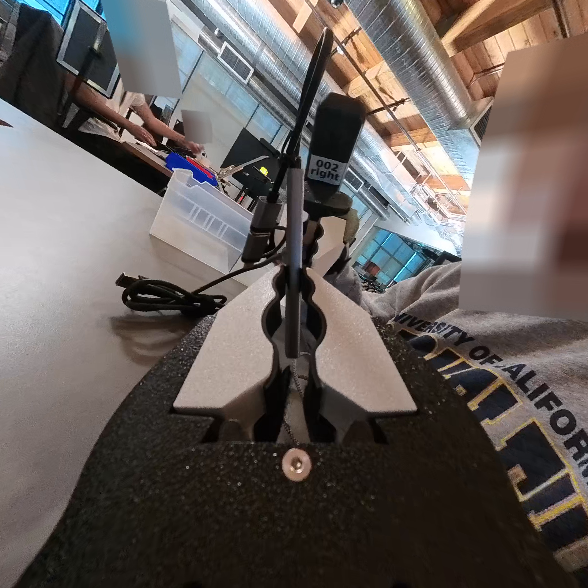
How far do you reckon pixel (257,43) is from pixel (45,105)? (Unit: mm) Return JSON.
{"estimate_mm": 4147}
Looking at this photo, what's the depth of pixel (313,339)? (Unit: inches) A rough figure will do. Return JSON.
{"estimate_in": 14}
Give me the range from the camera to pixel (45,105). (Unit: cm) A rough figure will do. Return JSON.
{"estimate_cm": 139}
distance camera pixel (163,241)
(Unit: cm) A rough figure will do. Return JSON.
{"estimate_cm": 38}
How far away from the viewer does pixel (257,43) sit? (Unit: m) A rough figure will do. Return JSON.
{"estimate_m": 4.07}
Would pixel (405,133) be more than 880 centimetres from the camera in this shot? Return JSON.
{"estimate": false}
